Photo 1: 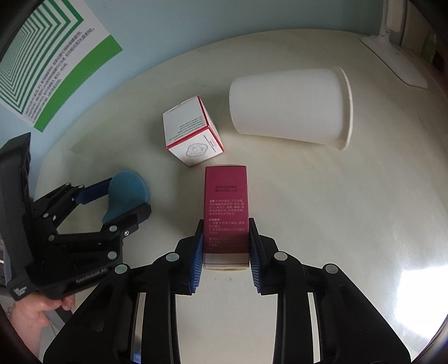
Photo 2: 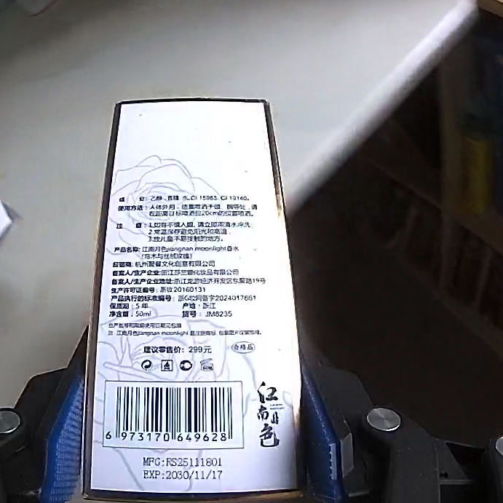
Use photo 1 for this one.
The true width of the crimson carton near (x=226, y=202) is 0.028 metres.
